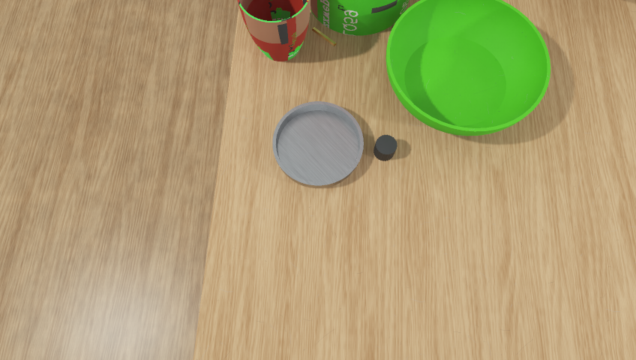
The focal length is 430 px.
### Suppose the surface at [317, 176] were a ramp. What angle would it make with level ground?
0°

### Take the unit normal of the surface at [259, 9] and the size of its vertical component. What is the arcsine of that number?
11°

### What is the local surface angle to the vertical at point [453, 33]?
49°

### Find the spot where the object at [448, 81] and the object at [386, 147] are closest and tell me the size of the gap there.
1 in

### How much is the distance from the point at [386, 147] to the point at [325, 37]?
6 in

